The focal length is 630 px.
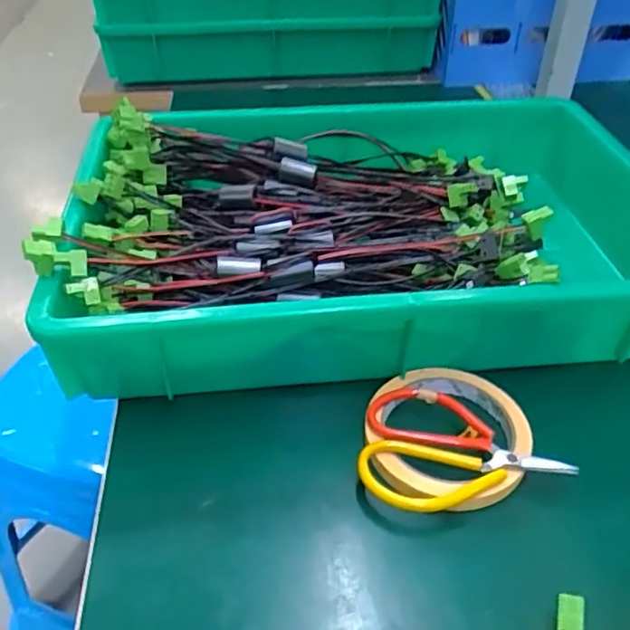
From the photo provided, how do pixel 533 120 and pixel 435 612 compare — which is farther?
pixel 533 120

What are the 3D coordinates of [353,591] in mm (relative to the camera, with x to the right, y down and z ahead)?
(19, 135, 309)

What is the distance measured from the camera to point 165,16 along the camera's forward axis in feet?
2.71

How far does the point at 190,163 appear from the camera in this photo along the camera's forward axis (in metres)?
0.52

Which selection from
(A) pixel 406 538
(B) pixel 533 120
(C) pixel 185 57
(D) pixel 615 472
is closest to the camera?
(A) pixel 406 538

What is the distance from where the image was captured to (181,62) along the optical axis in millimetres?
877

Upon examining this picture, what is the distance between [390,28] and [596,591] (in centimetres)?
75.6

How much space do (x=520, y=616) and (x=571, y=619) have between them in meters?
0.03

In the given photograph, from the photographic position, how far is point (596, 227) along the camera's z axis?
0.61 m

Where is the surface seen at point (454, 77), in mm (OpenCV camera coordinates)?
(196, -333, 884)

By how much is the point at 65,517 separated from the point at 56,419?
0.12 meters

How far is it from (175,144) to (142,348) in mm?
212

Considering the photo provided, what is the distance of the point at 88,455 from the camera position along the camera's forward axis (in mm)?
760

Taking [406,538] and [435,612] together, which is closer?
[435,612]

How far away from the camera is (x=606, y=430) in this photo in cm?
39.4

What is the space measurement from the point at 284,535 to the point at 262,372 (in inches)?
4.19

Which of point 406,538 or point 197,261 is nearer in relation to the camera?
point 406,538

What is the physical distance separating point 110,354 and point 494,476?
22.4 cm

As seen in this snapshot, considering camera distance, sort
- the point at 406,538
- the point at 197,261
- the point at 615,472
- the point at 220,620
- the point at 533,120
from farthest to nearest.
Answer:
the point at 533,120, the point at 197,261, the point at 615,472, the point at 406,538, the point at 220,620

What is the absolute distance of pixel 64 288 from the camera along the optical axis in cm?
36.9

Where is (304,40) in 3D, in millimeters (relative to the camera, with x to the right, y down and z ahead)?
(-14, -379, 871)

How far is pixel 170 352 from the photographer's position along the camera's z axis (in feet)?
1.19

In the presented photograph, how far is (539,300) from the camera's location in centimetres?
37.5
